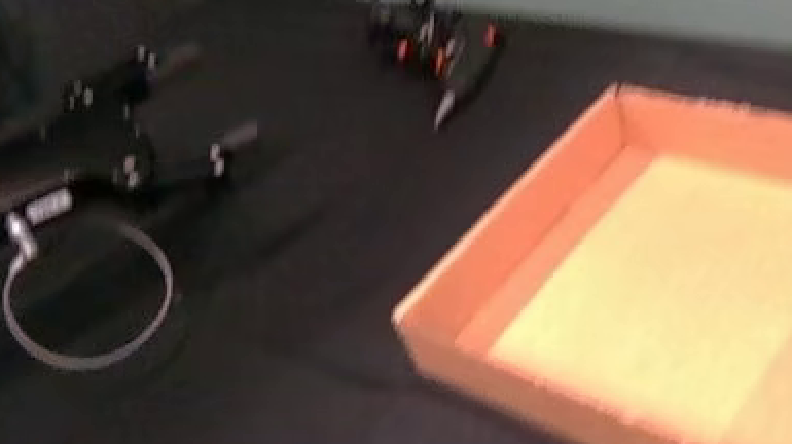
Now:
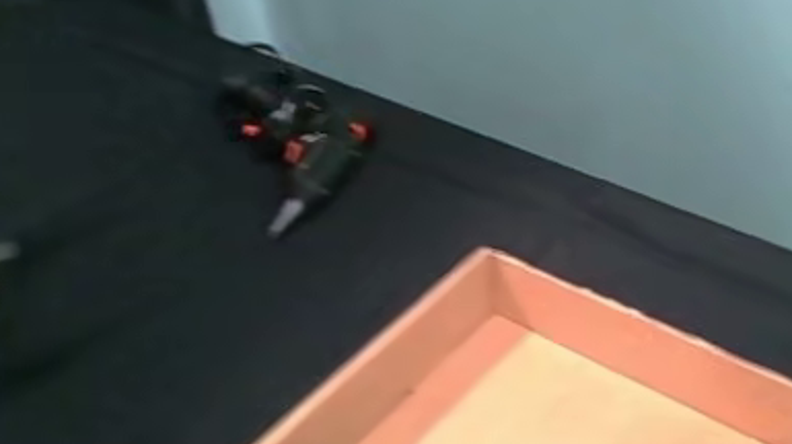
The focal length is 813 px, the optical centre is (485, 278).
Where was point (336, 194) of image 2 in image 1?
[480, 86]
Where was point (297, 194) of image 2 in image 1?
[450, 88]
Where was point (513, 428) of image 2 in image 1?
[654, 224]
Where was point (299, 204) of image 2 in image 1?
[453, 95]
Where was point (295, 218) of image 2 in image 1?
[451, 111]
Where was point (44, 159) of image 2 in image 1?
[243, 107]
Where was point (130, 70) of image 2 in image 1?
[292, 32]
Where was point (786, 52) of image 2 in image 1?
out of view
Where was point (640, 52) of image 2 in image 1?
out of view
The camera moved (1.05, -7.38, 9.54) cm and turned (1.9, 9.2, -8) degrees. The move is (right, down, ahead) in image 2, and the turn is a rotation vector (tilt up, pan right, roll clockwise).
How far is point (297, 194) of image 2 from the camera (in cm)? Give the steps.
Same point in image 1: (450, 88)
Lens distortion: small
Without the rotation = (450, 88) rotated by (-1.9, -9.2, 8) degrees = (344, 101)
Disparity in y = 101 - 194 = -93 px
Pixels from centre = 101 - 278 = -177 px
Depth = (focal length * move down - pixels from centre * move ahead) / disparity = (813 * (-7.38) - (-177) * 9.54) / (-93) = (-5999.94 - (-1688.58)) / (-93) = -4311.36 / (-93) = 46.4 cm
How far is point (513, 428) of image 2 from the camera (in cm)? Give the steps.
Same point in image 1: (654, 224)
Lens distortion: small
Without the rotation = (654, 224) rotated by (-1.9, -9.2, 8) degrees = (525, 266)
Disparity in y = 266 - 428 = -162 px
Pixels from centre = 266 - 278 = -12 px
Depth = (focal length * move down - pixels from centre * move ahead) / disparity = (813 * (-7.38) - (-12) * 9.54) / (-162) = (-5999.94 - (-114.48)) / (-162) = -5885.46 / (-162) = 36.3 cm
